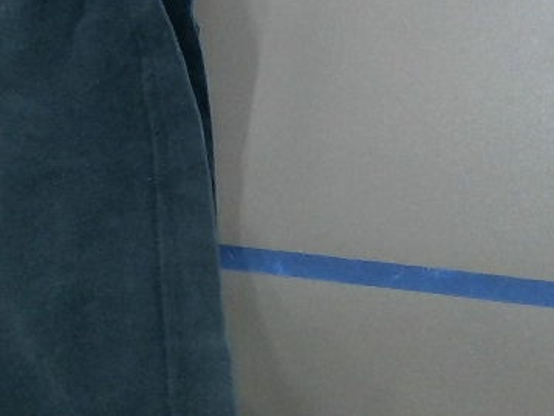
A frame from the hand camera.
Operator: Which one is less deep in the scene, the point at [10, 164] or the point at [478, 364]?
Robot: The point at [478, 364].
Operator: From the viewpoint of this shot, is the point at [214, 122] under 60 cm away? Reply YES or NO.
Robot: YES.
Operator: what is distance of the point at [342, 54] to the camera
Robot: 30.9 cm.
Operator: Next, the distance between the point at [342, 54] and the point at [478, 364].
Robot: 14.1 cm.
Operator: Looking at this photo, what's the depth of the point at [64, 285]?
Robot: 29.4 cm.
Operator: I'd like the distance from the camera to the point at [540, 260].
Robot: 26.9 cm.
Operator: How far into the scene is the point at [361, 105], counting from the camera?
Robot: 30.0 cm.
